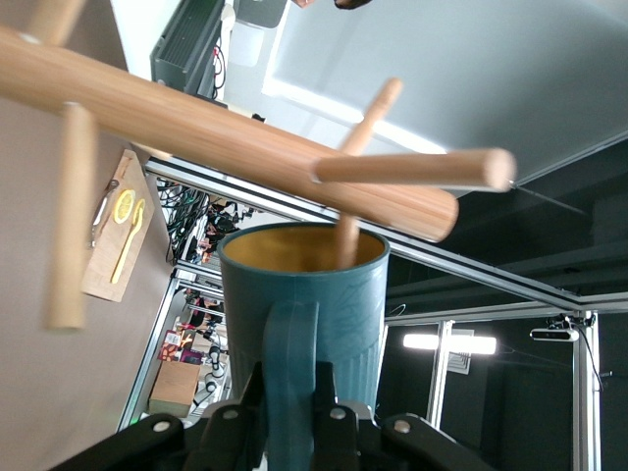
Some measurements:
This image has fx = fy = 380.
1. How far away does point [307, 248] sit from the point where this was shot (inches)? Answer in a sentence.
The camera sees point [307, 248] at a depth of 7.9 inches.
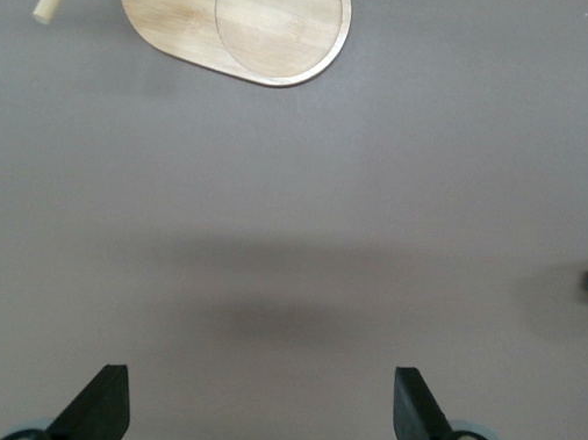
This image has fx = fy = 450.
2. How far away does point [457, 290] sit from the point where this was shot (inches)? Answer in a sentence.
The camera sees point [457, 290] at a depth of 18.1 inches.
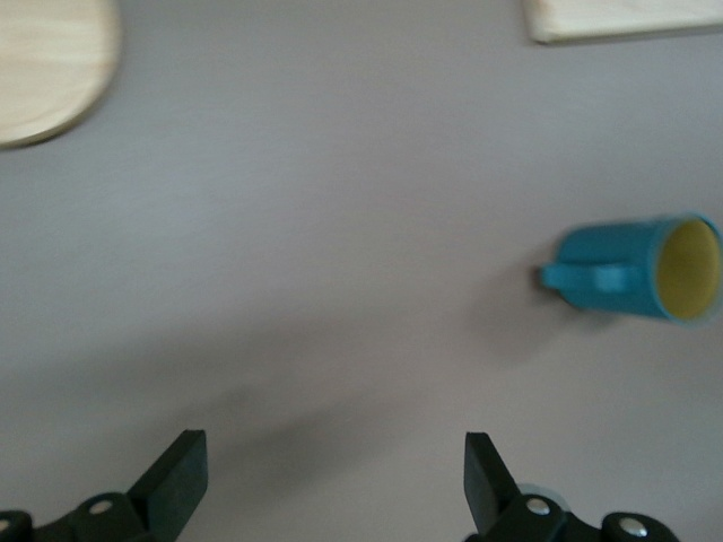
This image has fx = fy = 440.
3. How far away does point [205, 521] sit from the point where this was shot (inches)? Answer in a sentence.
The camera sees point [205, 521] at a depth of 11.1 inches.
